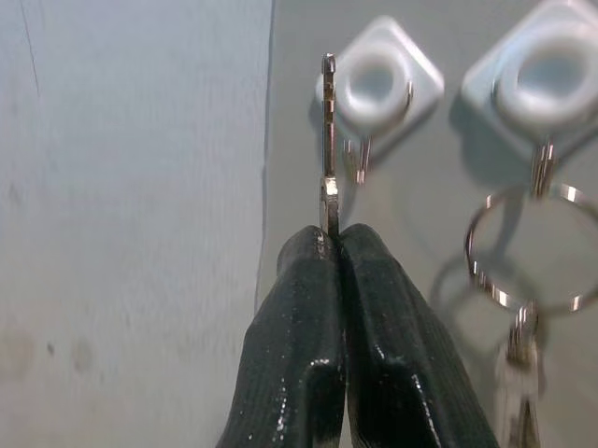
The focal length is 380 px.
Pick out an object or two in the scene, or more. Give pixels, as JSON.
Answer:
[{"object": "thin metal key", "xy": [329, 140]}]

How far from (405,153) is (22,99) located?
260 mm

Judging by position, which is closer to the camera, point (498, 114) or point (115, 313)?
point (498, 114)

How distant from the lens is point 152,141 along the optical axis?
214mm

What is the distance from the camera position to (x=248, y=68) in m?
0.181

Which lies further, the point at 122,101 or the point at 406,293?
the point at 122,101

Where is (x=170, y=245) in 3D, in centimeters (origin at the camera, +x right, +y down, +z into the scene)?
(-7.3, 1.5, 21.7)

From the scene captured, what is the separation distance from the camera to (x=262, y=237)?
0.189 meters

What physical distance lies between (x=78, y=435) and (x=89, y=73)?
248 millimetres

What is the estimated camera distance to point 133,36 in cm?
21.3

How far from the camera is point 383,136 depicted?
0.144m

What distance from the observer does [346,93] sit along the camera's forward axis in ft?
0.466

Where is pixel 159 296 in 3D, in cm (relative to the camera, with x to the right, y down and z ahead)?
(-8.3, 4.5, 22.5)

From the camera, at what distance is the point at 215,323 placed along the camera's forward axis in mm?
210

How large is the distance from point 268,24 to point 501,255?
13.9 cm

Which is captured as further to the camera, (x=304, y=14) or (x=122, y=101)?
(x=122, y=101)

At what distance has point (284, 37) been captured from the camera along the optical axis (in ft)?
0.552

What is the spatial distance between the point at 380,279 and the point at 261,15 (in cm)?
15.0
